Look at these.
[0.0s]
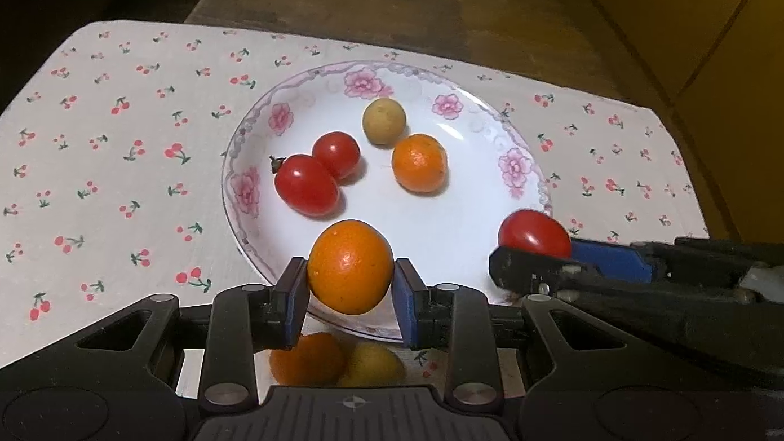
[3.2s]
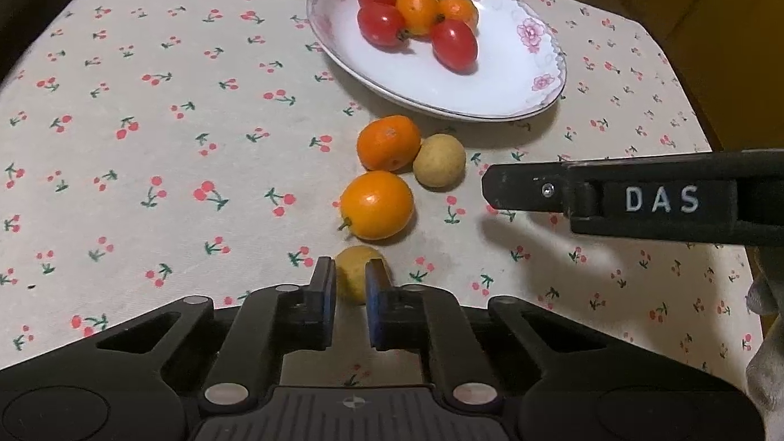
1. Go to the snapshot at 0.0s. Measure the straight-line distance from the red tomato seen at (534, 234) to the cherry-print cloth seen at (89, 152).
27 cm
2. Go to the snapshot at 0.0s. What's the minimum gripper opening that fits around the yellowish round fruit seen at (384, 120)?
3 cm
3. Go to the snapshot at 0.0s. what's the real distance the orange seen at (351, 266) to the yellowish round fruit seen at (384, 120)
14 cm
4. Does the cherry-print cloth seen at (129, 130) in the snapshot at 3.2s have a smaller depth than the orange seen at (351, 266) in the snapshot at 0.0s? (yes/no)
no
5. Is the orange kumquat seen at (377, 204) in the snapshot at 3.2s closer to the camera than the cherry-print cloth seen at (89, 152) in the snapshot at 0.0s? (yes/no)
yes
